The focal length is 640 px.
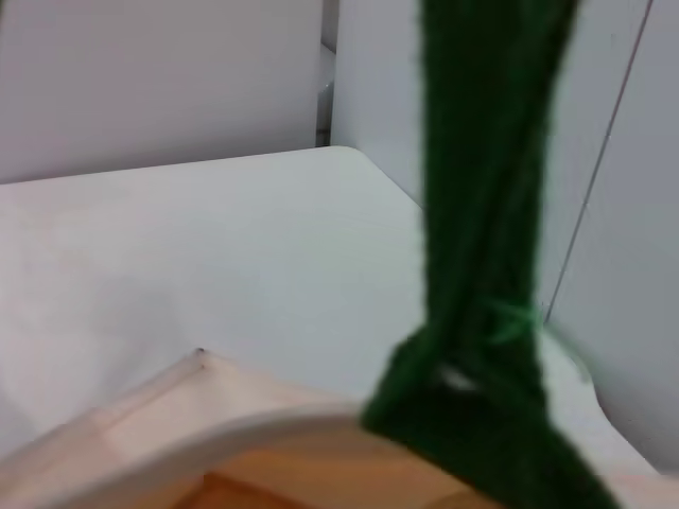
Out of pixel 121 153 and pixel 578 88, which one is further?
pixel 121 153

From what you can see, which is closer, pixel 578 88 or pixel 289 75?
pixel 578 88

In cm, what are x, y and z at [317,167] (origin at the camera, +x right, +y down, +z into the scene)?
(-2.9, -9.0, 64.4)

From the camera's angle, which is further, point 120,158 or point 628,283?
point 120,158

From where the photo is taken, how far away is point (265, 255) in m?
0.510

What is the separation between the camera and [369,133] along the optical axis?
0.662m

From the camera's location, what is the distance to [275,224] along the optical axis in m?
0.551

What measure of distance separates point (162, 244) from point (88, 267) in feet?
0.191

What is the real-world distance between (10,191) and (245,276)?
239mm

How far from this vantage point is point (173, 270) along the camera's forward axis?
484 mm

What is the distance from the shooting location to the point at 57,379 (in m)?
0.388

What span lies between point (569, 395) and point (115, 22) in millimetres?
465

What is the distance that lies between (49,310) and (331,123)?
0.389 metres

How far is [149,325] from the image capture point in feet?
1.417

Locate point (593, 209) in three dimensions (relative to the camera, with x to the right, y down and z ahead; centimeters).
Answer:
(16.2, -3.1, 42.4)

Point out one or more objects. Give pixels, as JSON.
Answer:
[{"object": "green handle", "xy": [477, 264]}]

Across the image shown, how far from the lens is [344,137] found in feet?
2.337

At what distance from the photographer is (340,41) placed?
680 millimetres
